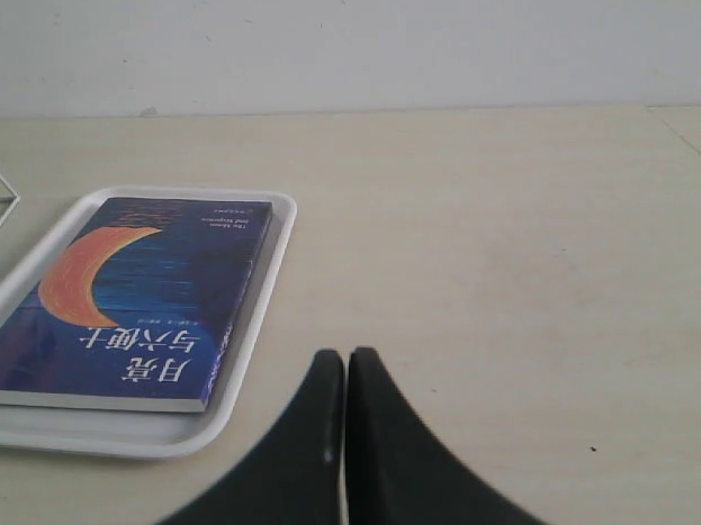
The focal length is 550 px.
Operator: Estimate the distance that separates the surface at (226, 14) and the surface at (673, 215). A rough figure will do.
Robot: I'd say 48 cm.
Operator: Estimate the camera's range to the surface at (553, 360). A rough figure will do.
Robot: The camera is 34 cm from the surface at (553, 360).
Operator: How far into the scene is the surface at (666, 33), counting from the camera? A rough figure will do.
Robot: Close to 61 cm.
Operator: Tell me the distance from the camera to the surface at (152, 352). A rough figure will do.
Robot: Looks like 34 cm.
Operator: Which is at less depth: the surface at (673, 215) or the surface at (359, 516)?
Robot: The closer one is the surface at (359, 516).
Operator: how far away is the surface at (275, 215) from the camera in this shot
A rough figure will do.
Robot: Roughly 47 cm from the viewpoint.
Operator: Give the 3D distance separating the surface at (152, 352) and the surface at (359, 516). A rough figure will do.
Robot: Looks like 27 cm.
Operator: How far away from the viewer does the surface at (226, 14) sit? A rough figure will do.
Robot: It's roughly 59 cm from the lens.
